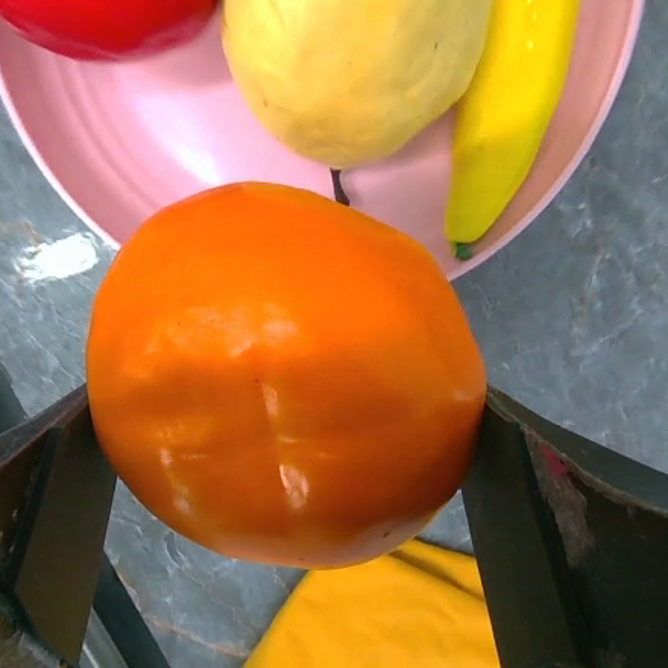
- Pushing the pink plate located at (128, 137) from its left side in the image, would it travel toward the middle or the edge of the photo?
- The middle
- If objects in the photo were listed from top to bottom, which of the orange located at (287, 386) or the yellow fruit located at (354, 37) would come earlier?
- The yellow fruit
